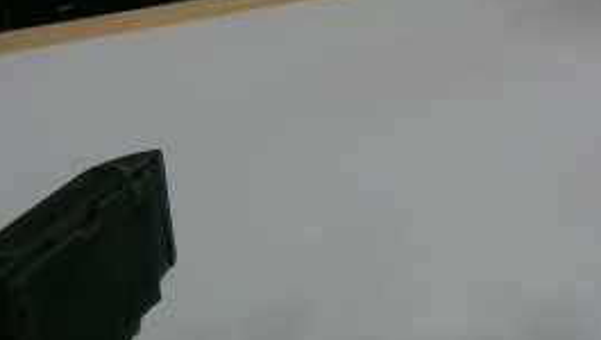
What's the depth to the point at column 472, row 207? From the viewpoint of this photo, the point at column 472, row 207 is 219 millimeters away.
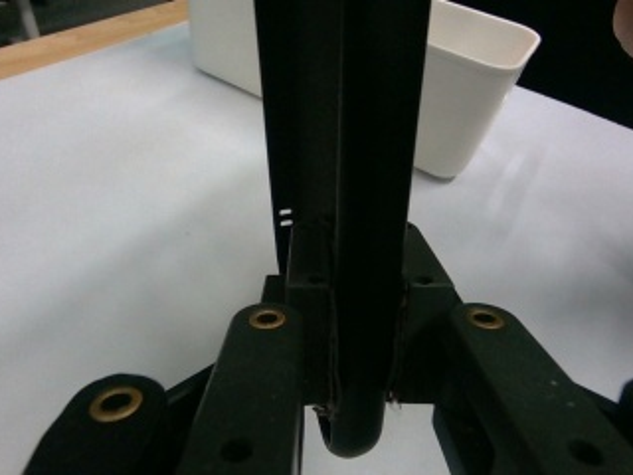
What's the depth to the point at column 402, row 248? From the viewpoint of this photo, the point at column 402, row 248 is 74 millimeters away.
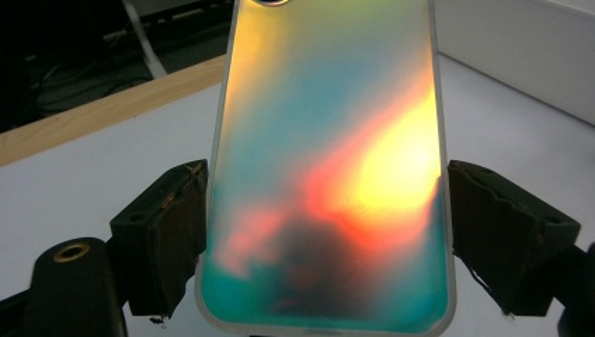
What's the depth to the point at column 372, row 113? From the viewpoint of this photo, the point at column 372, row 113 is 95 millimeters away.
